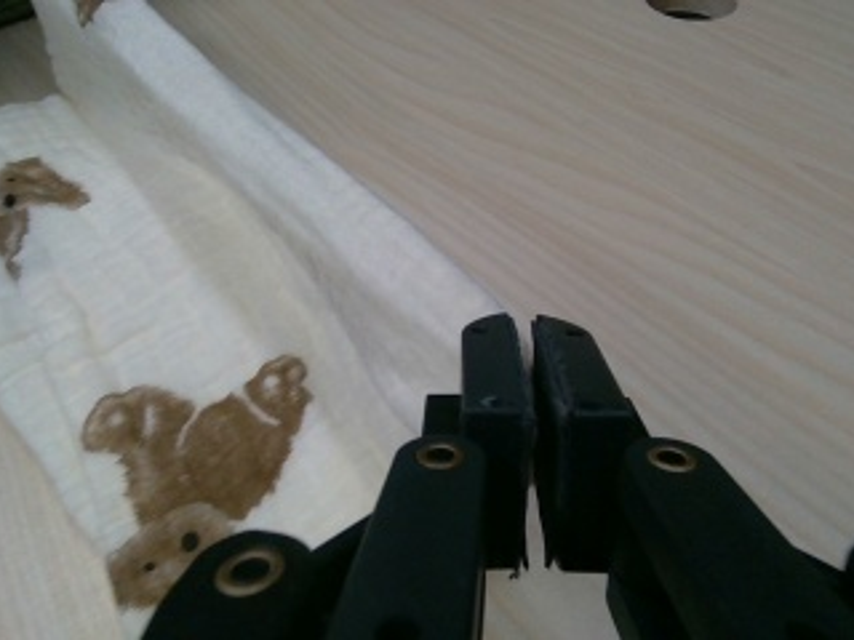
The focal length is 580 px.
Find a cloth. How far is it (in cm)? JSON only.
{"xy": [214, 313], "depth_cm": 19.9}
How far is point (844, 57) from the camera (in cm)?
27.8
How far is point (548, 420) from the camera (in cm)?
8.1
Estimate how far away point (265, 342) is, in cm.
19.0
